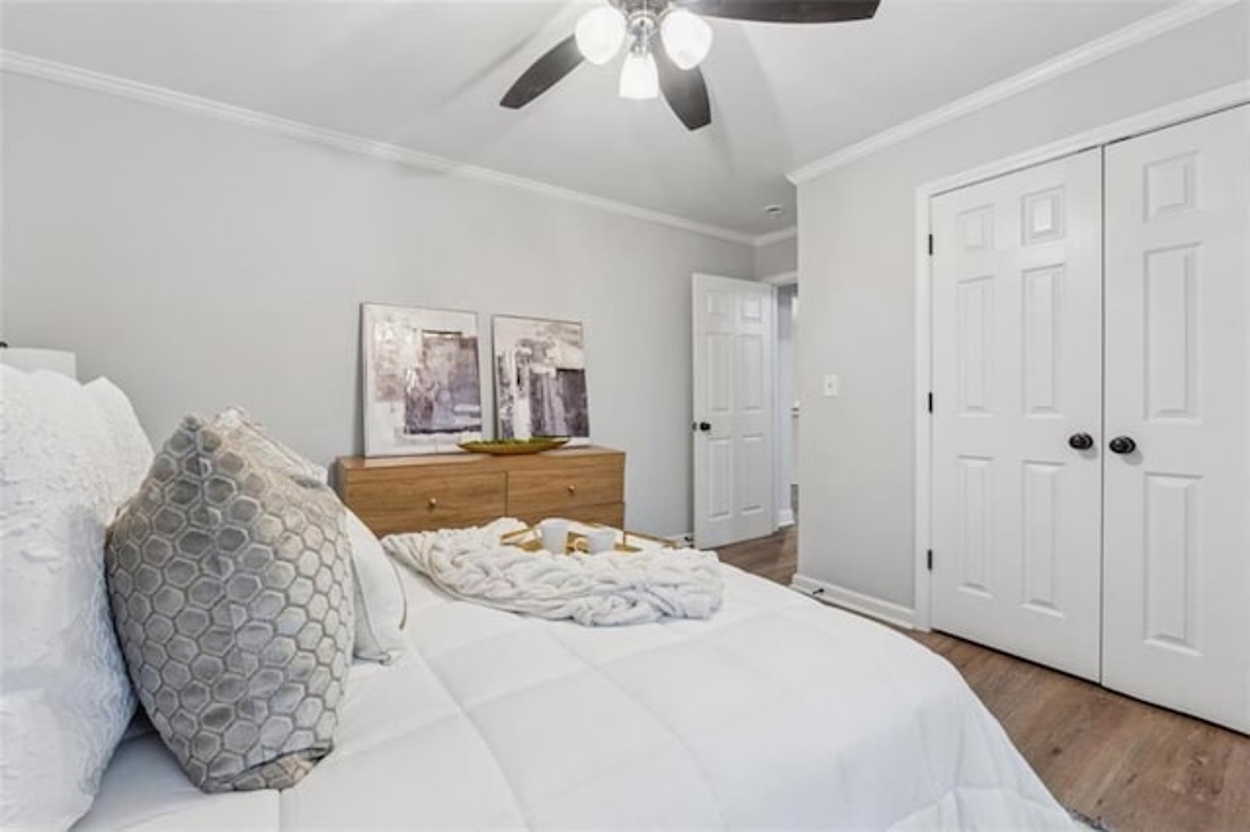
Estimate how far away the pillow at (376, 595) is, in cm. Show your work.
Opposite edges: (348, 508), (358, 659)
Real size ≈ 28.3 cm
Size in the image = √((358 - 348)² + (659 - 508)²) = 151 px
Focal length ≈ 570 px
Depth = focal length · real size / size in the image = 570 · 28.3 / 151 = 106.8 cm
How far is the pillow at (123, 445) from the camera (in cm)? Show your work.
Opposite edges: (99, 376), (133, 494)
Real size ≈ 24.2 cm
Size in the image = √((133 - 99)² + (494 - 376)²) = 123 px
Depth = focal length · real size / size in the image = 570 · 24.2 / 123 = 112.1 cm
